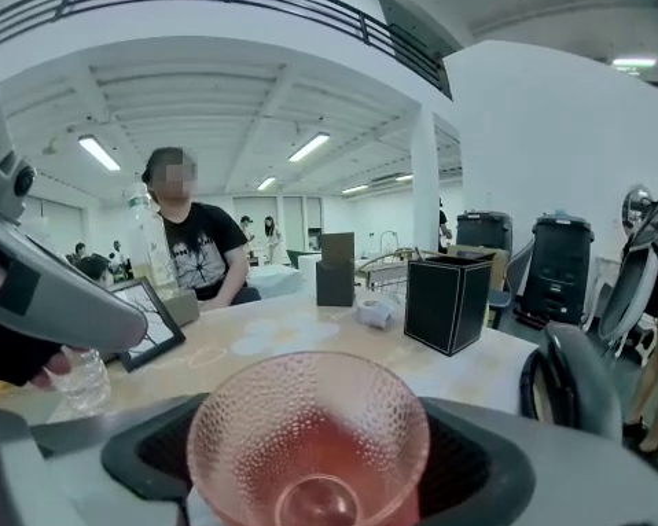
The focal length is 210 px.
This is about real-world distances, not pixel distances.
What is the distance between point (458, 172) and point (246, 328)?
16.487ft

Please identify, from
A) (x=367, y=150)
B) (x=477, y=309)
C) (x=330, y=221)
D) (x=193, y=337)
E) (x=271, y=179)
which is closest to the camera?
(x=477, y=309)

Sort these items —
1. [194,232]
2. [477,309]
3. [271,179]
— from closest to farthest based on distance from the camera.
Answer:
[477,309]
[194,232]
[271,179]

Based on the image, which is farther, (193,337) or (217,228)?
(217,228)

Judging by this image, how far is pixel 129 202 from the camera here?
30.8cm

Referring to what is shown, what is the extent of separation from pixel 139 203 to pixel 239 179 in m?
4.77

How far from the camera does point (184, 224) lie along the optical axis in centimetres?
66.5

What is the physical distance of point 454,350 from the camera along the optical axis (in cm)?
23.3

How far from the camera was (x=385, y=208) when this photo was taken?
484.8 centimetres

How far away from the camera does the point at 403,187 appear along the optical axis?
459.2 cm

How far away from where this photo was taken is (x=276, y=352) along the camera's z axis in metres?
0.27

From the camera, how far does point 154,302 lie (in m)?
0.28

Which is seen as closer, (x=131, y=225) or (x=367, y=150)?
(x=131, y=225)

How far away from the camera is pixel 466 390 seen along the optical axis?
171 mm

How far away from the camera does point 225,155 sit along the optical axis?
3381 mm

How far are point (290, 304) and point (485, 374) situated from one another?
394 millimetres

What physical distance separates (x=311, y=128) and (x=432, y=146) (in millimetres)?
1760

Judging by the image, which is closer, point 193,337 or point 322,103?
point 193,337

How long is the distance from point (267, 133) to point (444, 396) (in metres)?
3.60

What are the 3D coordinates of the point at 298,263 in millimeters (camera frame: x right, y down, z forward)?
(-669, -5, 4585)

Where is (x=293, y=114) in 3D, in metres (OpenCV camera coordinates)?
(-0.438, -2.020, 2.532)

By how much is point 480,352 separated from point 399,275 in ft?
6.47

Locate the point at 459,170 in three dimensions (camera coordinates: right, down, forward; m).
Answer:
(2.711, -1.960, 3.910)
